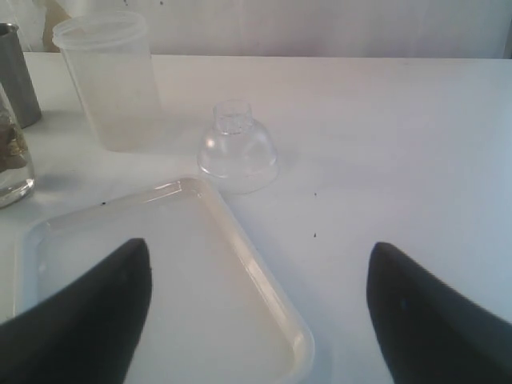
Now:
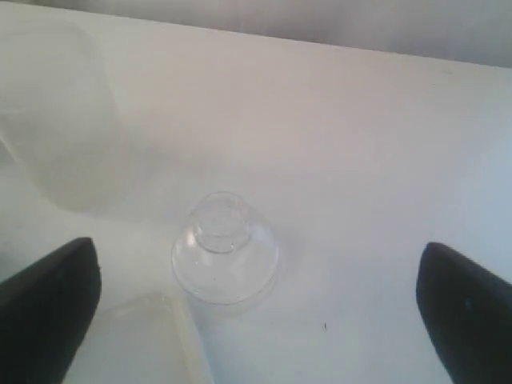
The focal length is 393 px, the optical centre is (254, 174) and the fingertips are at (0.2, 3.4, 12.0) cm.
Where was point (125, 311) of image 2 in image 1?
[163, 186]
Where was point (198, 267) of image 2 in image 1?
[217, 160]
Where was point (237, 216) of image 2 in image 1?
[243, 107]
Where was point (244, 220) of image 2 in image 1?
[248, 109]
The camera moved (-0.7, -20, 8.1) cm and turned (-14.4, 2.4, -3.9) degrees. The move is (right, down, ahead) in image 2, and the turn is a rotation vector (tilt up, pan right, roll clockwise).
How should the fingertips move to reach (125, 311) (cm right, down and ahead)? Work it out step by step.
Match in image 1: (163, 186)
Lens distortion: small
Without the rotation = (163, 186) rotated by (14.4, -2.4, 3.9) degrees = (146, 78)
Shift in y = 78 − 311 = -233 px
Pixels from centre = 78 − 174 = -96 px
Depth = (focal length × move down − pixels from centre × move ahead) ÷ shift = (393 × (-20) − (-96) × 8.1) ÷ (-233) = (-7860 − (-777.6)) ÷ (-233) = -7082.4 ÷ (-233) = 30.4 cm
Right of the camera = (x − centre x) × depth ÷ focal length = (125 − 254) × 30.4 ÷ 393 = -10.0 cm
Down from the camera = (y − centre y) × depth ÷ focal length = (311 − 174) × 30.4 ÷ 393 = 10.6 cm
From the fingertips = (right, down, depth) − fingertips = (-10.0, 10.6, 30.4) − (0.2, 3.4, 12.0) = (-10.2, 7.2, 18.4) cm
Is that point where the fingertips would close? no
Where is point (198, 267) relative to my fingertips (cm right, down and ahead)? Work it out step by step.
Match in image 1: (217, 160)
Lens distortion: small
Without the rotation = (217, 160) rotated by (14.4, -2.4, 3.9) degrees = (203, 55)
Shift in y = 55 − 267 = -212 px
Pixels from centre = 55 − 174 = -119 px
Depth = (focal length × move down − pixels from centre × move ahead) ÷ shift = (393 × (-20) − (-119) × 8.1) ÷ (-212) = (-7860 − (-963.9)) ÷ (-212) = -6896.1 ÷ (-212) = 32.5 cm
Right of the camera = (x − centre x) × depth ÷ focal length = (198 − 254) × 32.5 ÷ 393 = -4.6 cm
Down from the camera = (y − centre y) × depth ÷ focal length = (267 − 174) × 32.5 ÷ 393 = 7.7 cm
From the fingertips = (right, down, depth) − fingertips = (-4.6, 7.7, 32.5) − (0.2, 3.4, 12.0) = (-4.8, 4.3, 20.5) cm
Is that point where the fingertips would close? no
